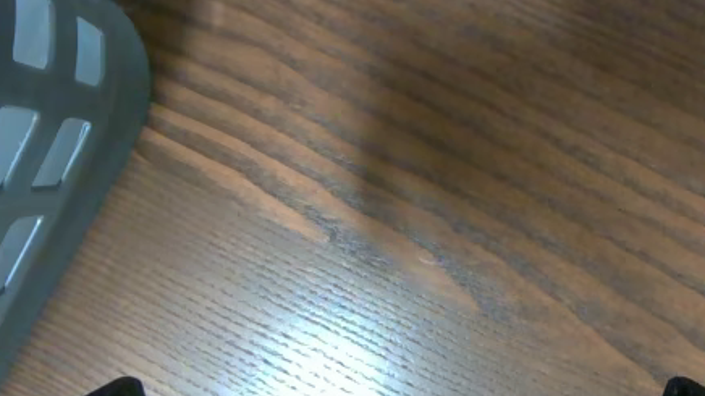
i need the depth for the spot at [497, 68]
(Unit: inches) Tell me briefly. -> The spot at [497, 68] has a depth from the camera of 7.3 inches.
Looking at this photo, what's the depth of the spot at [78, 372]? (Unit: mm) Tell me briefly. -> Seen from the camera, the spot at [78, 372] lies at a depth of 216 millimetres.
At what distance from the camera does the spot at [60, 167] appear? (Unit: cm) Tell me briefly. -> The range from the camera to the spot at [60, 167] is 16.6 centimetres.
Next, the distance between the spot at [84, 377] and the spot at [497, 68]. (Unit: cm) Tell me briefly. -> The distance from the spot at [84, 377] to the spot at [497, 68] is 20.0 centimetres.
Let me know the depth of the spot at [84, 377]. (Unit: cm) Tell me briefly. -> The distance from the camera to the spot at [84, 377] is 21.6 centimetres.
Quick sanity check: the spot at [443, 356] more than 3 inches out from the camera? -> Yes
